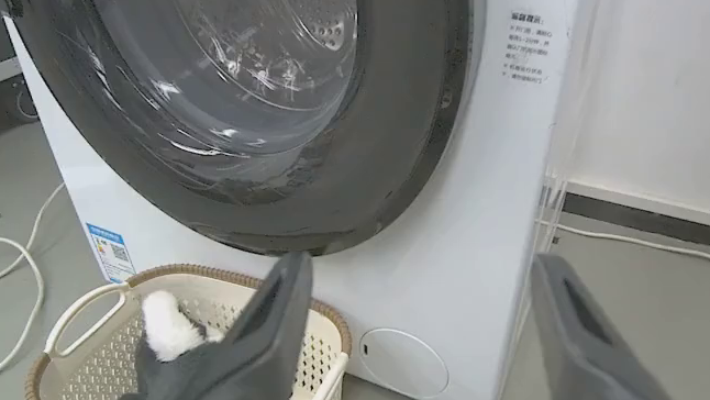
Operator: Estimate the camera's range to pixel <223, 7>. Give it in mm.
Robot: 538 millimetres from the camera.
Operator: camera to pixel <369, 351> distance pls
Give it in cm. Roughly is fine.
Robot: 63 centimetres.
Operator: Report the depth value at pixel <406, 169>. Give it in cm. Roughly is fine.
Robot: Approximately 42 centimetres.
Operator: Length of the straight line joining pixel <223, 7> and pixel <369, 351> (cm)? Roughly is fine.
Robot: ~40 centimetres
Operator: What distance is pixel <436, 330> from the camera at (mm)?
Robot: 558 millimetres or so.
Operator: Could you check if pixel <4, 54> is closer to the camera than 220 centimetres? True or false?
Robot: true
